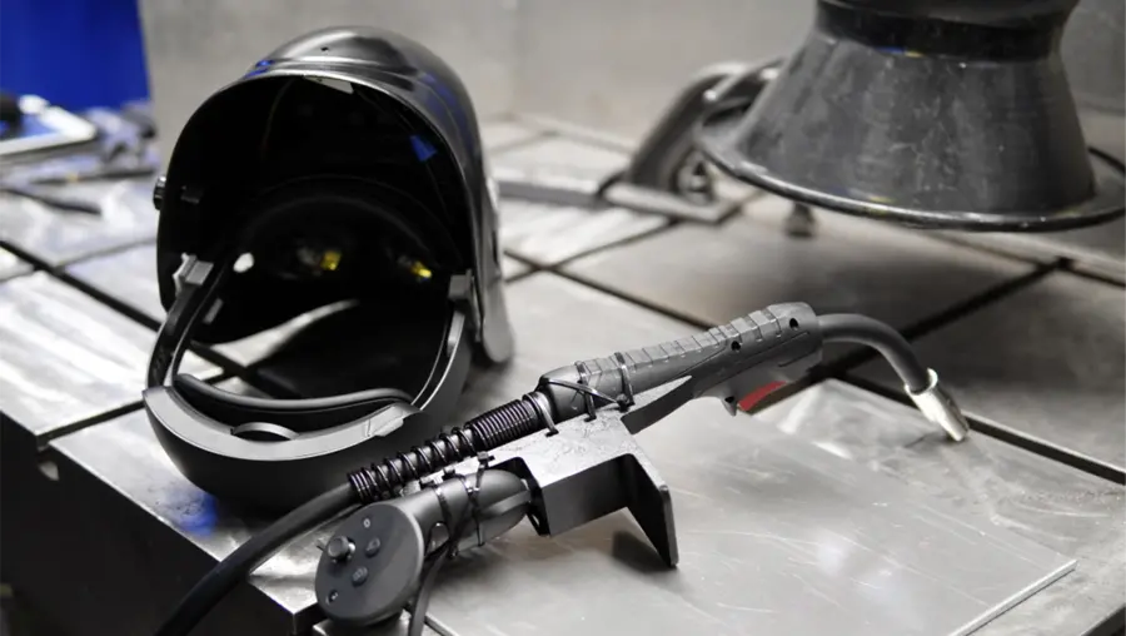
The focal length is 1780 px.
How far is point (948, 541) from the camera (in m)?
1.067
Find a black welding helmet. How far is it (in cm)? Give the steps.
Location: (317, 242)
Endpoints: (260, 505), (384, 31)
Apparent size = √((384 - 260)² + (505 - 31)²) = 490 px
Real size ≈ 33.0 cm
Depth = focal length × real size / apparent size = 1780 × 33.0 / 490 = 119.9 cm
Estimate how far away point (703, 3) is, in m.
1.783
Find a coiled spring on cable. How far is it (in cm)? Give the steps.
Location: (448, 448)
Endpoints: (353, 488), (538, 411)
Apparent size = √((538 - 353)² + (488 - 411)²) = 200 px
Real size ≈ 11.6 cm
Depth = focal length × real size / apparent size = 1780 × 11.6 / 200 = 103.2 cm
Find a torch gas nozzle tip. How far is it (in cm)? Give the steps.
Location: (941, 408)
Endpoints: (925, 388), (965, 438)
Apparent size = √((965 - 925)² + (438 - 388)²) = 64 px
Real size ≈ 4.3 cm
Depth = focal length × real size / apparent size = 1780 × 4.3 / 64 = 119.6 cm
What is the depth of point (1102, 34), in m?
1.472
